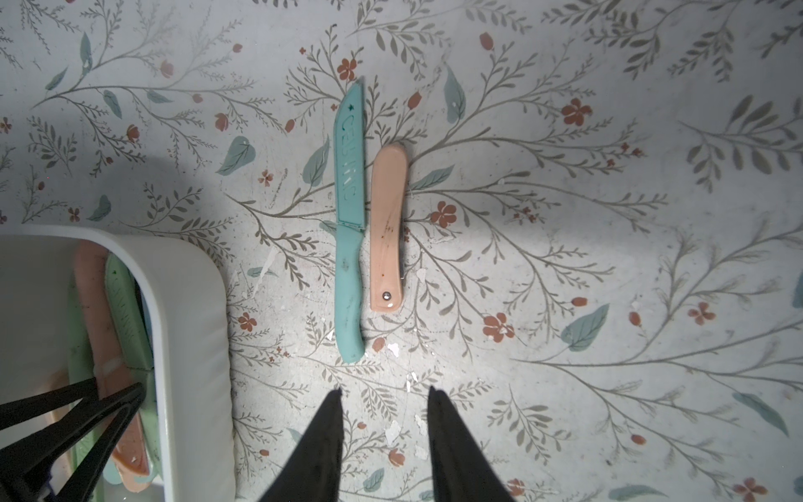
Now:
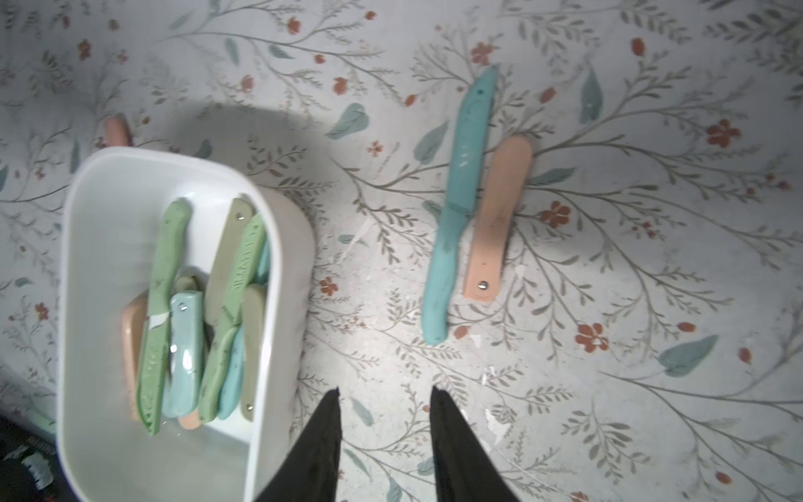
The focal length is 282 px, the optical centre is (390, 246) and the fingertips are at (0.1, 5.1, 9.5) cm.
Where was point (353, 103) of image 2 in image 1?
[237, 136]
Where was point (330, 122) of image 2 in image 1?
[218, 159]
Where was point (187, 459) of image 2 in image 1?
out of view
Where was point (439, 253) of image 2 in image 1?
[340, 272]
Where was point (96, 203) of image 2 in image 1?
out of view
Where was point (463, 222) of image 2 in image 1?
[358, 237]
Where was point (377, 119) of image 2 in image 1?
[262, 148]
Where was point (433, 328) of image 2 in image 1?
[348, 346]
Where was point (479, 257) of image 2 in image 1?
[378, 268]
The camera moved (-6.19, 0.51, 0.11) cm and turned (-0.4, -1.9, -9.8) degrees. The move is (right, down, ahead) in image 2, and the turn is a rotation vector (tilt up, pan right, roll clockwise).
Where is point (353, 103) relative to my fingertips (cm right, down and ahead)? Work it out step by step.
Match in image 1: (237, 136)
Lens distortion: small
Without the rotation = (237, 136) rotated by (0.4, 1.9, 9.8) degrees = (269, 112)
Disparity in x = 269 - 353 = -84 px
Pixels from centre = 269 - 390 = -121 px
Depth = (focal length * move right - pixels from centre * move ahead) / disparity = (282 * (-6.19) - (-121) * 0.11) / (-84) = (-1745.58 - (-13.31)) / (-84) = -1732.27 / (-84) = 20.6 cm
Right of the camera ~ -2.7 cm
Down from the camera ~ -9.8 cm
From the fingertips = (right, down, depth) - fingertips = (-2.7, -9.8, 20.6) - (0.1, 5.1, 9.5) = (-2.8, -14.9, 11.1) cm
If I closed now, would that point be between the fingertips? no
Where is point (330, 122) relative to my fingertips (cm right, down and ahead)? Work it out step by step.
Match in image 1: (218, 159)
Lens distortion: small
Without the rotation = (218, 159) rotated by (0.4, 1.9, 9.8) degrees = (247, 132)
Disparity in x = 247 - 330 = -83 px
Pixels from centre = 247 - 390 = -143 px
Depth = (focal length * move right - pixels from centre * move ahead) / disparity = (282 * (-6.19) - (-143) * 0.11) / (-83) = (-1745.58 - (-15.73)) / (-83) = -1729.85 / (-83) = 20.8 cm
Right of the camera ~ -4.5 cm
Down from the camera ~ -8.5 cm
From the fingertips = (right, down, depth) - fingertips = (-4.5, -8.5, 20.8) - (0.1, 5.1, 9.5) = (-4.6, -13.6, 11.3) cm
If I closed now, would that point be between the fingertips? no
